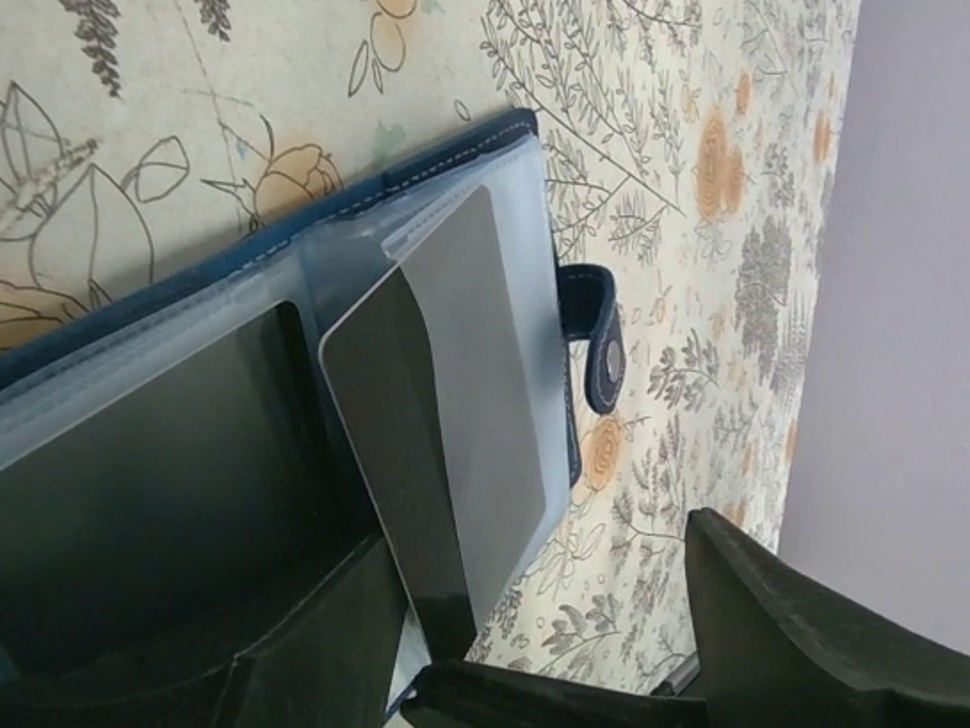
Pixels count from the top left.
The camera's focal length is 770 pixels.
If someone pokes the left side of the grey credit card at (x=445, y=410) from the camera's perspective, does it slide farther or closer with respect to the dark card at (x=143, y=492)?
farther

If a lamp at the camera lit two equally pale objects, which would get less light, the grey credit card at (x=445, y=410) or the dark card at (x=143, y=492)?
the grey credit card

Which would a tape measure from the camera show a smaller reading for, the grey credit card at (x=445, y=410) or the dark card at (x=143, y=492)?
the dark card

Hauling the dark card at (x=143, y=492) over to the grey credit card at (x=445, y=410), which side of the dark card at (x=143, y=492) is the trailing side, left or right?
left

